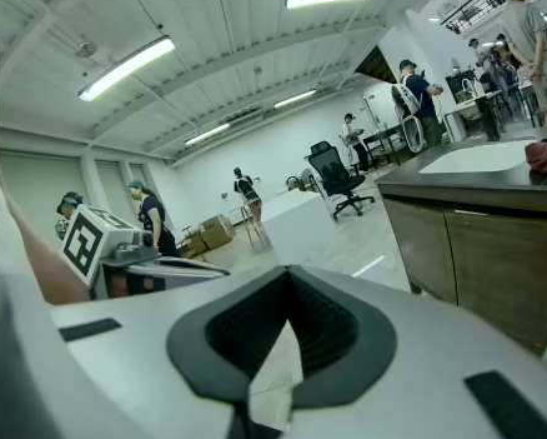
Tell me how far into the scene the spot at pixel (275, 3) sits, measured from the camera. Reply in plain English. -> The depth of the spot at pixel (275, 3) is 136.4 centimetres.
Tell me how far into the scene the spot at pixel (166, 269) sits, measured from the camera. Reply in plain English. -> The depth of the spot at pixel (166, 269) is 19.1 centimetres.
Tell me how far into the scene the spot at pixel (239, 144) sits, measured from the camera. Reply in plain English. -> The depth of the spot at pixel (239, 144) is 434.0 centimetres.
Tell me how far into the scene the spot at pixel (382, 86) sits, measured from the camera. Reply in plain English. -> The depth of the spot at pixel (382, 86) is 383.3 centimetres.
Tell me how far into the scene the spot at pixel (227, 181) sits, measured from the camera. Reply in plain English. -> The depth of the spot at pixel (227, 181) is 451.9 centimetres.
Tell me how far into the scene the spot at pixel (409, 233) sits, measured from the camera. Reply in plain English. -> The depth of the spot at pixel (409, 233) is 74.3 centimetres.
